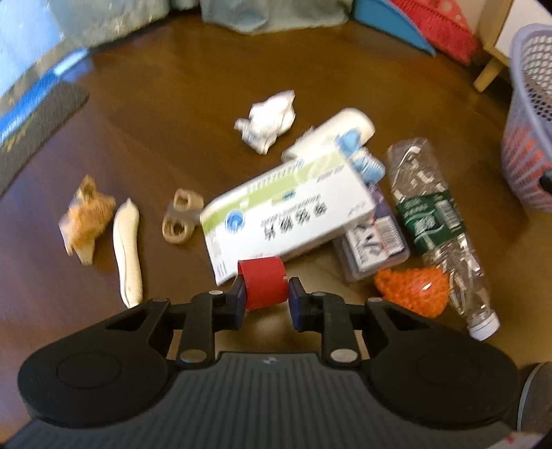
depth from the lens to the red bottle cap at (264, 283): 6in
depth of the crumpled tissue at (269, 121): 10in
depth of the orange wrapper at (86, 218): 8in
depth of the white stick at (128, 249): 8in
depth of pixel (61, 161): 11in
